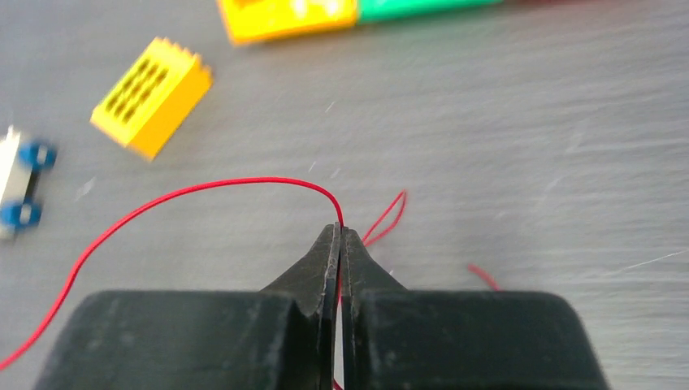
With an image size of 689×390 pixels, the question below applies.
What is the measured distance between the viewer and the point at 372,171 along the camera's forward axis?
0.277m

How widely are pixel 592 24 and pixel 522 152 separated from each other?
0.413ft

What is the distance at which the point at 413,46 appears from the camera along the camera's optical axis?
1.013ft

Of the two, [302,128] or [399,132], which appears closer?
[399,132]

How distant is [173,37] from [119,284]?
270 mm

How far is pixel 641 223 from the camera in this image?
221 millimetres

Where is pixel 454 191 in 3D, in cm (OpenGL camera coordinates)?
(7.9, 0.4, -25.6)

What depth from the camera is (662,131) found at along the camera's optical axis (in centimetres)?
23.7

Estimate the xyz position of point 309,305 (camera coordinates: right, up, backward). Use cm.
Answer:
(-0.8, -2.2, -7.1)

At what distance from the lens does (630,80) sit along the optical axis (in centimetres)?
25.4

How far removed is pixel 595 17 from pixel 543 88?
0.078 m

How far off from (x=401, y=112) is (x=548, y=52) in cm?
12.4

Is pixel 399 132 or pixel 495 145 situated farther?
pixel 399 132

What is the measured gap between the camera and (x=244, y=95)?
1.099ft

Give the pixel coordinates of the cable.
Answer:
(201, 187)

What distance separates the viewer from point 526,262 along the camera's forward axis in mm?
228

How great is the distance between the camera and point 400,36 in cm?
31.6
